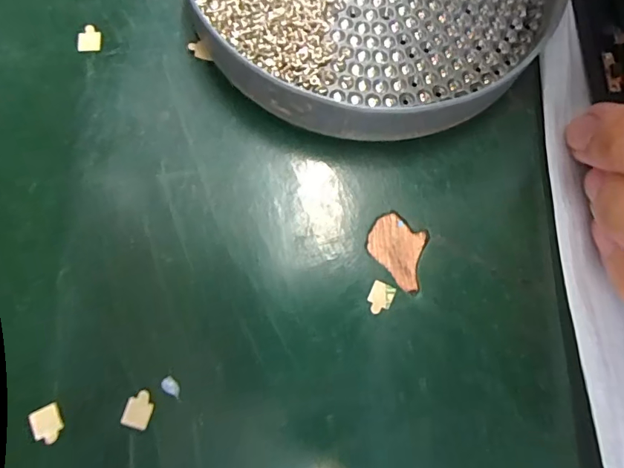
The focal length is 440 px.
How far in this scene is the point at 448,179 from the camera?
129mm

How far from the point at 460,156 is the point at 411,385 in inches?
2.65

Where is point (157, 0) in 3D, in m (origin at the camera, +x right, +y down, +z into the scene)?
(-0.049, -0.074, 0.140)

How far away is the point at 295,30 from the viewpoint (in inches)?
5.06

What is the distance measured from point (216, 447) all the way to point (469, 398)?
2.58 inches

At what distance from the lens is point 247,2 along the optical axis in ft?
0.419

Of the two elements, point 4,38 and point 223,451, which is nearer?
point 223,451

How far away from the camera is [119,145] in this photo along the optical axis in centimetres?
12.6

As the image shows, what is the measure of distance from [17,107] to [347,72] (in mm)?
95

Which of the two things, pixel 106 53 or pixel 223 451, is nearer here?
pixel 223 451

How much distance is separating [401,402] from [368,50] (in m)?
0.099

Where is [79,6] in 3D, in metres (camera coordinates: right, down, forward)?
(-0.073, -0.071, 0.137)

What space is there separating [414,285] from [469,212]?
27 mm

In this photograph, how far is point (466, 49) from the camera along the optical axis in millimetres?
132

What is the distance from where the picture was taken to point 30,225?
0.117 meters

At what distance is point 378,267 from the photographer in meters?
0.122

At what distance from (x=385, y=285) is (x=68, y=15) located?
0.127 meters

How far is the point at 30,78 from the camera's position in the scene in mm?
129

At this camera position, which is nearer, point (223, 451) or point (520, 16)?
point (223, 451)

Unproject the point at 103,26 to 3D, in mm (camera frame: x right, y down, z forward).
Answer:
(-65, -64, 136)

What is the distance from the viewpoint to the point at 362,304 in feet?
0.389
